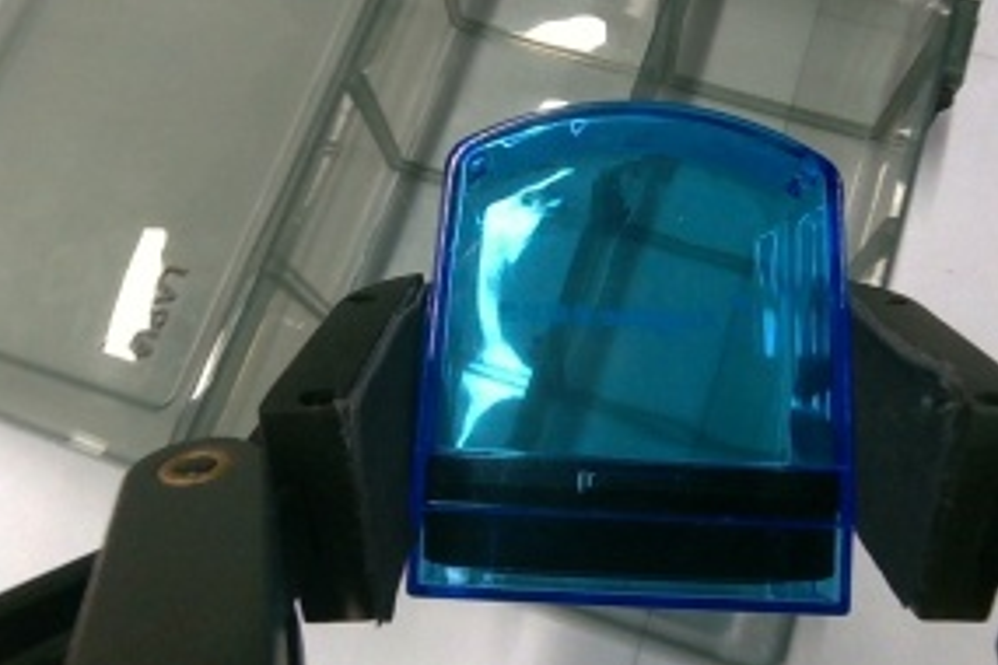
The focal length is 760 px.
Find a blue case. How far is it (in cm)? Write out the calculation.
Position in the image: (691, 425)
Edge pixels: (629, 602), (650, 102)
Size in the image = √((650 − 629)² + (602 − 102)²) = 500 px
Real size ≈ 5.6 cm
Distance from the camera = focal length × real size ÷ size in the image = 760 × 5.6 ÷ 500 = 8.5 cm
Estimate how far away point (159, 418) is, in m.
0.200
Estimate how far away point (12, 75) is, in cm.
22.4
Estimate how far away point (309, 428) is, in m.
0.071
